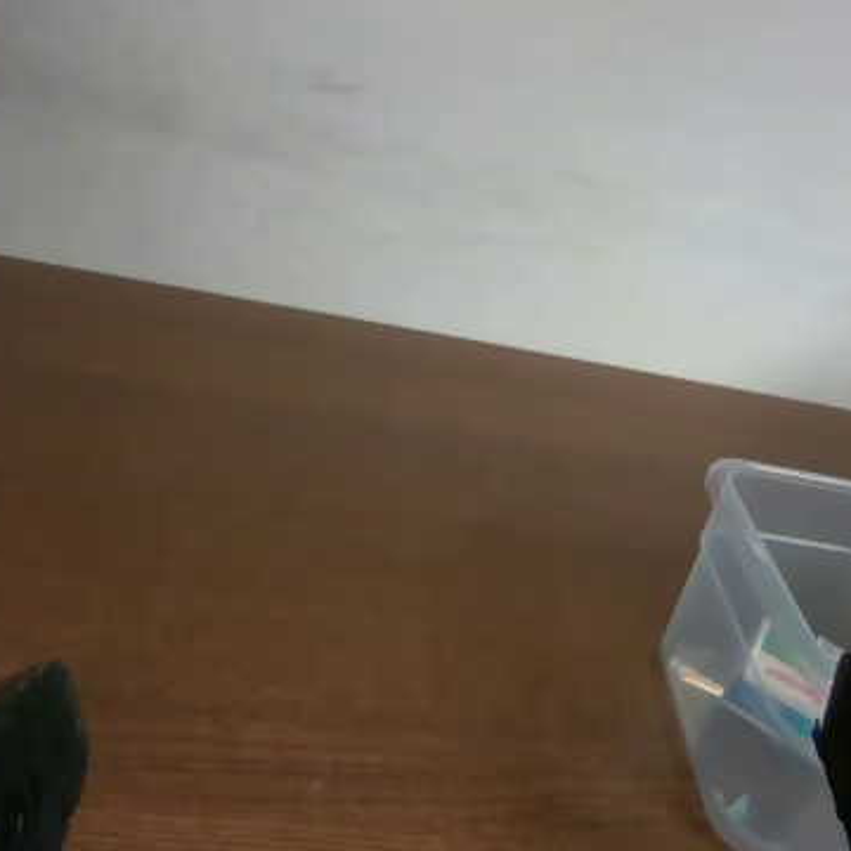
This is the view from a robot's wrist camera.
the container seen at <814, 556> distance along gripper axis - 21.7 centimetres
required lateral move for the container seen at <814, 556> - Right
